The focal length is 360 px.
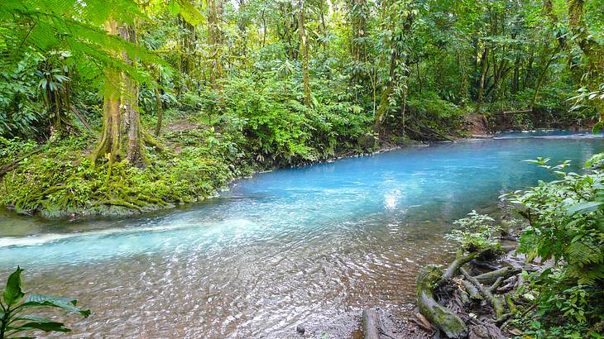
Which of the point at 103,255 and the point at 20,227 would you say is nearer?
the point at 103,255

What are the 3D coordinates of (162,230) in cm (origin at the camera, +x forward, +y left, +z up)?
(725, 277, -121)

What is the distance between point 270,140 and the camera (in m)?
14.3

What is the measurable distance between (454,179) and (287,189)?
5357 mm

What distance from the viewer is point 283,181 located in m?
12.1

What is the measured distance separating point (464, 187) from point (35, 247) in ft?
33.3

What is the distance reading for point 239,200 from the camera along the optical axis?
9602 mm

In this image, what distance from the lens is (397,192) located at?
10086mm

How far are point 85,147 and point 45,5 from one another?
10725 mm

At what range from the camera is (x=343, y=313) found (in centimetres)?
409

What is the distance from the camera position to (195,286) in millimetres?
4812

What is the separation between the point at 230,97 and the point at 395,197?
304 inches

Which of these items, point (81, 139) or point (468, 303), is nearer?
point (468, 303)

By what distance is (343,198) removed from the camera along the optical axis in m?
9.59

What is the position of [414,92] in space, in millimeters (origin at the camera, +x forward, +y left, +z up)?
(24297, -7467, 5152)

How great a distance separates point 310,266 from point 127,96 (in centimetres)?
406

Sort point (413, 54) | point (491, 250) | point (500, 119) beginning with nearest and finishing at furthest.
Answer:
point (491, 250) → point (413, 54) → point (500, 119)

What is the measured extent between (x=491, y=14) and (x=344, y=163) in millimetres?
16650

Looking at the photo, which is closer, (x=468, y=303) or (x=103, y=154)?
(x=468, y=303)

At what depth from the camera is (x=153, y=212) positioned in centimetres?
852

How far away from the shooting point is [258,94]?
46.5 feet

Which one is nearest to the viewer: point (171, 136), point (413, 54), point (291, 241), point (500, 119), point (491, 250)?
point (491, 250)

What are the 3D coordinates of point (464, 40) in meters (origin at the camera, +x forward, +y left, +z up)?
(21.58, -9.62, 7.61)
